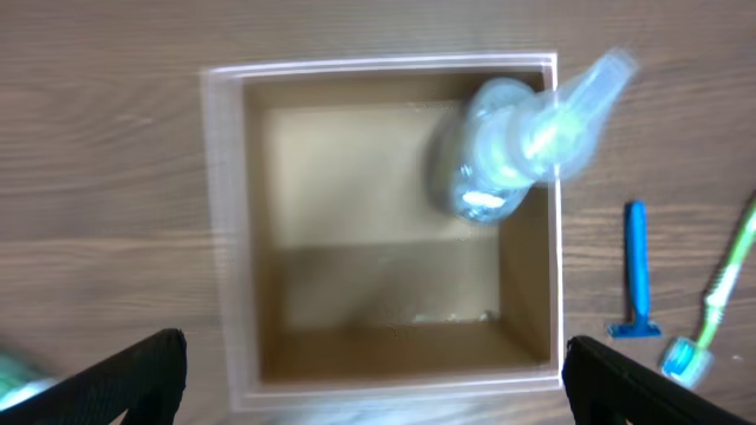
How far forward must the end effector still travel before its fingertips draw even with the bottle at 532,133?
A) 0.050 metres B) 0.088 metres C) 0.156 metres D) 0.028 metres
B

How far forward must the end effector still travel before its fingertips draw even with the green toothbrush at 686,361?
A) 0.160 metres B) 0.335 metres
A

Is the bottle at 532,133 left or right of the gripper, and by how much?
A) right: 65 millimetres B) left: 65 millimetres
A

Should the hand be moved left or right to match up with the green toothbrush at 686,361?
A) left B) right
B

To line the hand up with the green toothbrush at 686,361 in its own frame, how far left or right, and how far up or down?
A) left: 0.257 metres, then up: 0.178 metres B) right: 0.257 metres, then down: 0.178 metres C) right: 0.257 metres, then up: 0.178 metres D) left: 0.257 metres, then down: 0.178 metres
B

